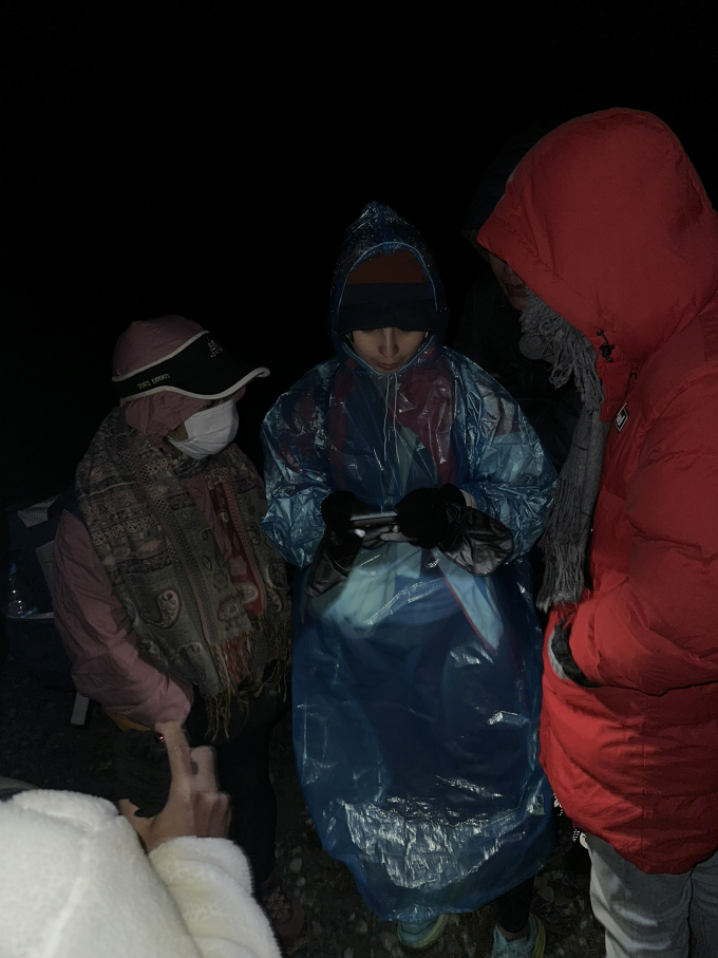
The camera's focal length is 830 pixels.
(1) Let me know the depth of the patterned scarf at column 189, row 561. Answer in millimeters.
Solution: 1595 millimeters
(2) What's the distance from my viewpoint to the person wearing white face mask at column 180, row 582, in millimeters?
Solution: 1579 millimeters
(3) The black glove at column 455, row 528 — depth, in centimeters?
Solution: 144.4 centimeters
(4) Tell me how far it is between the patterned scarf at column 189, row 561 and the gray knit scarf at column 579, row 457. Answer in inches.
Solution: 29.6 inches
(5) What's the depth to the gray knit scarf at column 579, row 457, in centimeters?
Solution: 144.4 centimeters
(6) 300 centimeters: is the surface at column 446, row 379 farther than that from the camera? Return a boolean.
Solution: False
